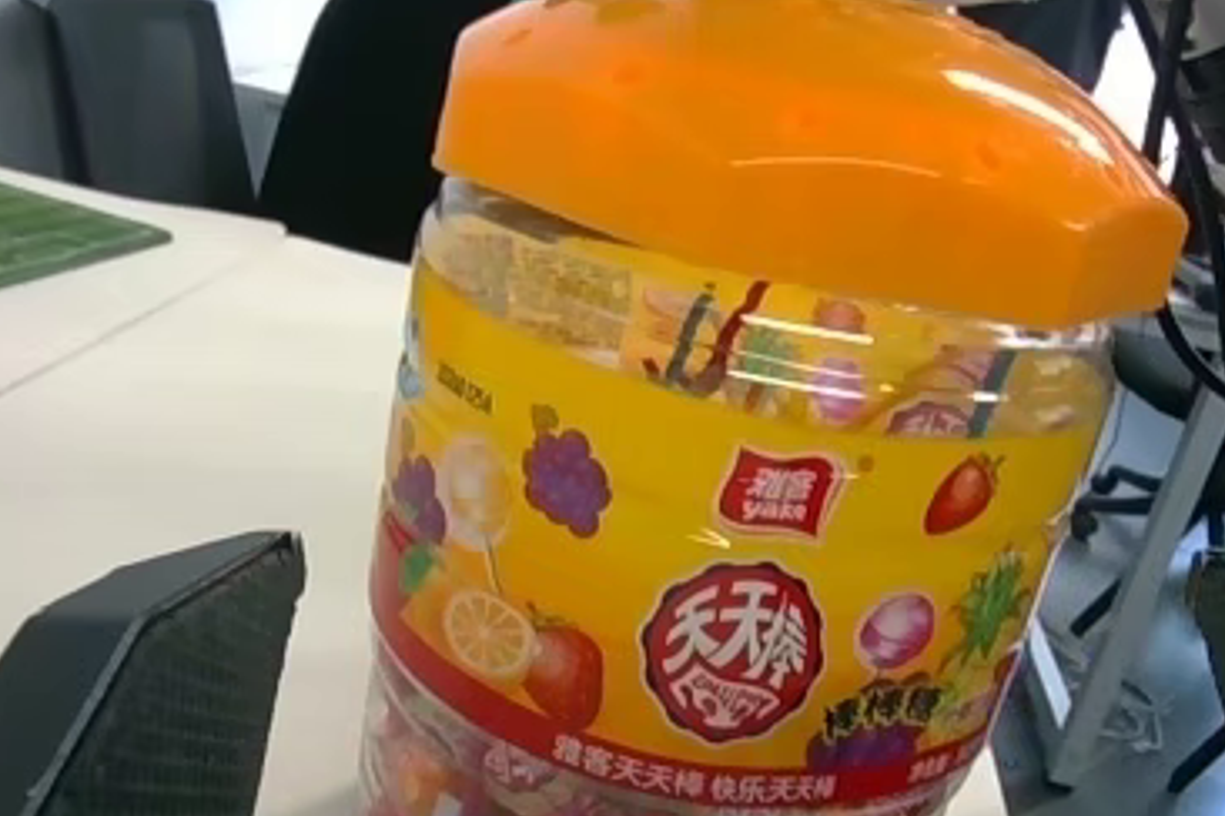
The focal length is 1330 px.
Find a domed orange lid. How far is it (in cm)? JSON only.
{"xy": [804, 128], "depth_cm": 18.4}
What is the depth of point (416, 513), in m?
0.221
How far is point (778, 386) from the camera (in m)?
0.187
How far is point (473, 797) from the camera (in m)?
0.233
